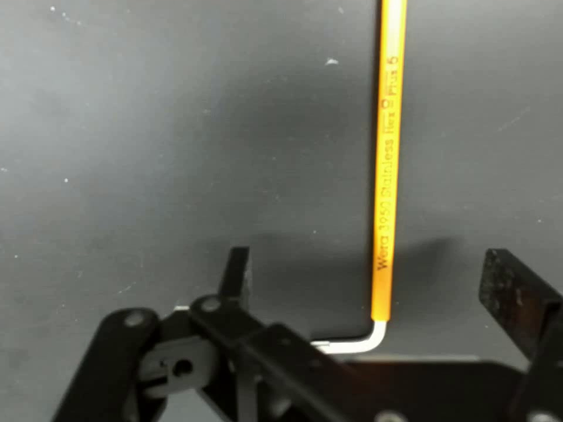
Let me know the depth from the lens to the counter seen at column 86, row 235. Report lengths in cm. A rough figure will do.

17 centimetres

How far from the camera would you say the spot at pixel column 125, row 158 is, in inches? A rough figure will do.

6 inches

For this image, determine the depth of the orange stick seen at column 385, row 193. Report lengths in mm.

167 millimetres

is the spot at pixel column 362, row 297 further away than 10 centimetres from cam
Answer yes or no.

Yes

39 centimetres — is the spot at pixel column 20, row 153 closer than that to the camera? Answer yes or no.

Yes

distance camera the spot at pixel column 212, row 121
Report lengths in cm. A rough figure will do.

16 centimetres

